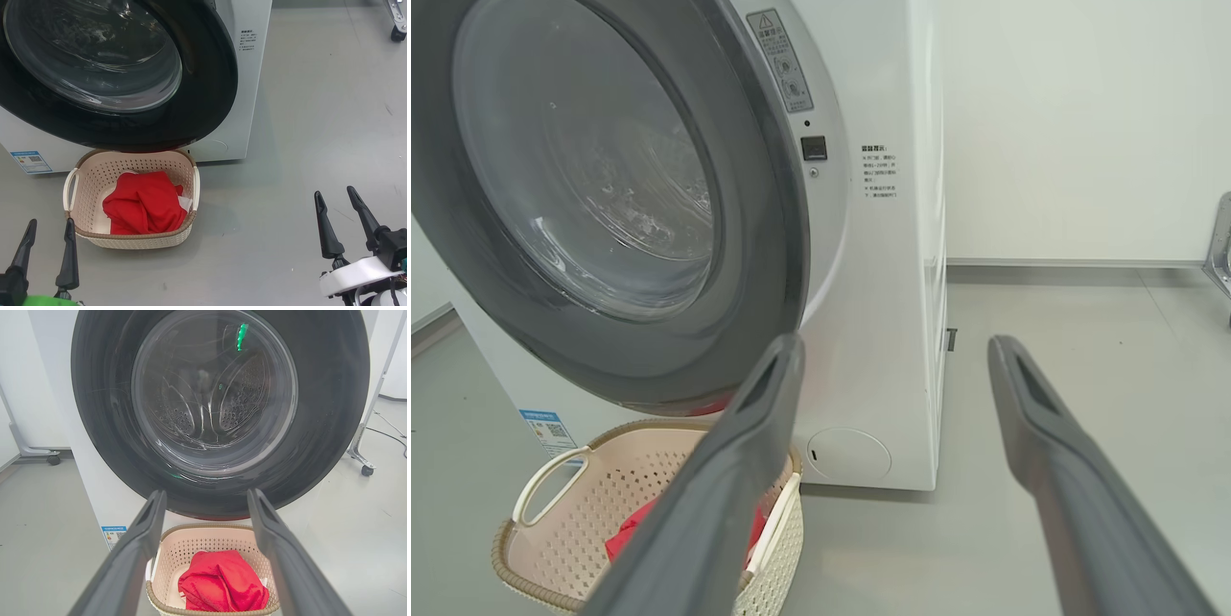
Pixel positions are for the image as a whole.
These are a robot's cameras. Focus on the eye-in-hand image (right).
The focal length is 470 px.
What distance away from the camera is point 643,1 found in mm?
292

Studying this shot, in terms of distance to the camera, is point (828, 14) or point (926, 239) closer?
point (828, 14)

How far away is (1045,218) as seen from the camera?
2.950 feet

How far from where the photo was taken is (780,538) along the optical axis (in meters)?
0.425

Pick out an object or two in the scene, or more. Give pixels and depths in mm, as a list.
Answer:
- washing machine door (581,173): 497 mm

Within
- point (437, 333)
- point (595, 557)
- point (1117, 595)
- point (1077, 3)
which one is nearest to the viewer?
point (1117, 595)

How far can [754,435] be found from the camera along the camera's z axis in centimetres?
8.0

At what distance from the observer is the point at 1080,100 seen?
0.764m

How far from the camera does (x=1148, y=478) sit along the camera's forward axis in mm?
552

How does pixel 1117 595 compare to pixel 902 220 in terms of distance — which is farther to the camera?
pixel 902 220

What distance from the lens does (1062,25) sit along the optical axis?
2.340 ft

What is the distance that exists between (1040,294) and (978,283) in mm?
135

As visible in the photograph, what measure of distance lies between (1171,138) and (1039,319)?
1.286ft

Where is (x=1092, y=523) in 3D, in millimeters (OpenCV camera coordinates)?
(36, 29, 59)

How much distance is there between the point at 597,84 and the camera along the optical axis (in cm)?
43.6

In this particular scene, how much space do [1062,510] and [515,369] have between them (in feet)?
2.224

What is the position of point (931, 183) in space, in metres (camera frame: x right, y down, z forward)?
(0.104, -0.118, 0.438)

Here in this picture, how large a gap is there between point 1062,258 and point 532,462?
3.310 ft
